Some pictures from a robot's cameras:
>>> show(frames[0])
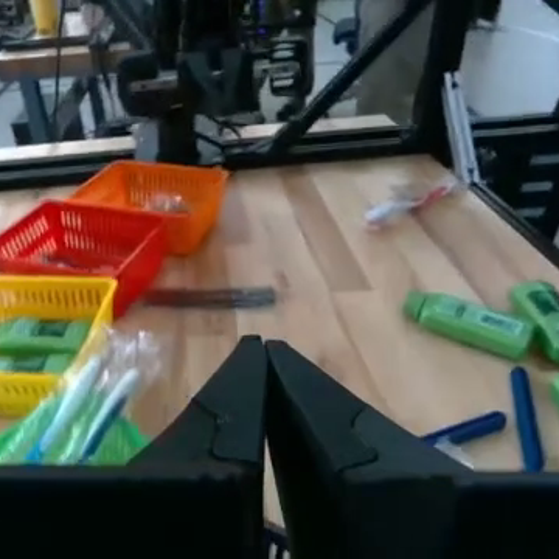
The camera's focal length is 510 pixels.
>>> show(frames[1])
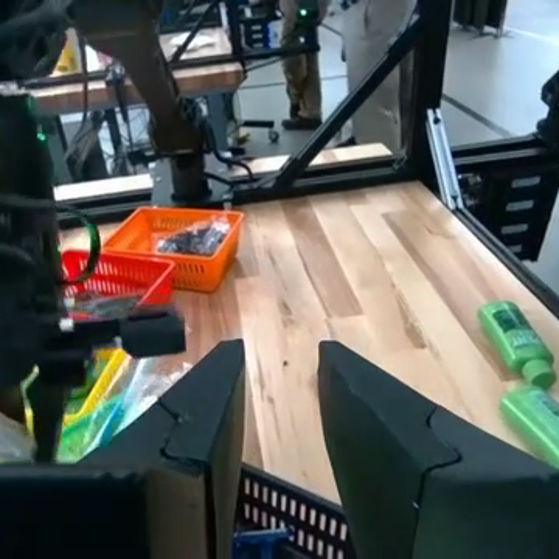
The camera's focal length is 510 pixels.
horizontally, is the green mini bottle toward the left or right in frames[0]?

Right

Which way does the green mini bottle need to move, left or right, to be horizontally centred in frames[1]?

Left

